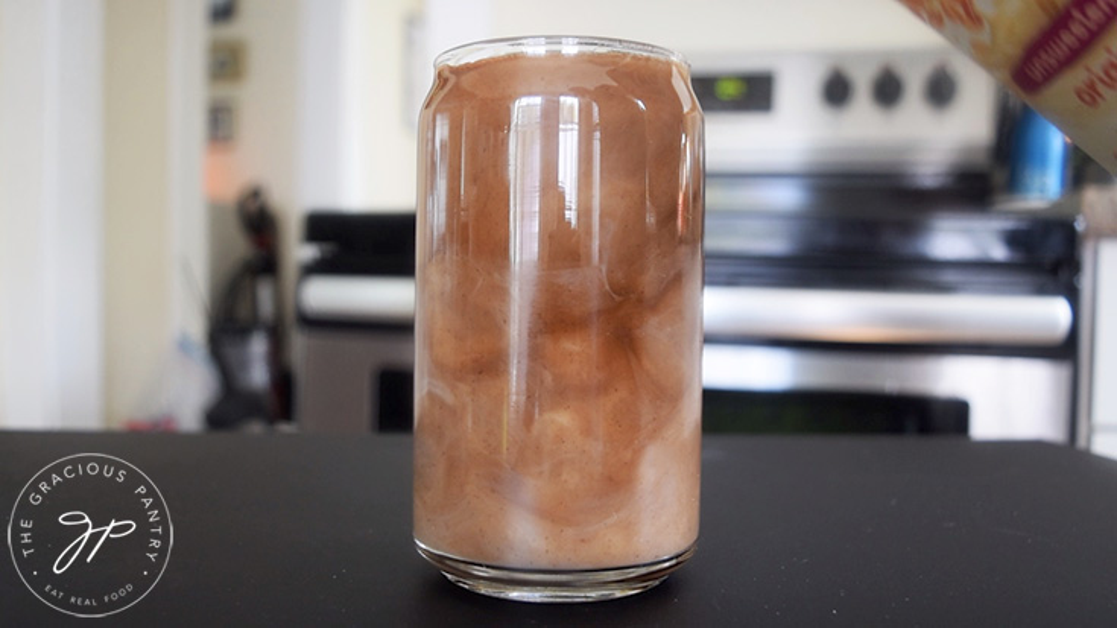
which nearer the stainless steel oven seen at x=794, y=262 vs the oven control panel seen at x=845, y=110 ... The stainless steel oven.
distance camera to pixel x=38, y=314 ... 1.69 metres.
pixel x=389, y=310 camera range ... 1.26 metres.
pixel x=128, y=172 range from camera ... 2.07 metres.
estimated depth of pixel x=909, y=412 ... 1.13 metres.
direct distance the stainless steel oven seen at x=794, y=262–the oven control panel seen at x=845, y=110 ... 0.35 metres.
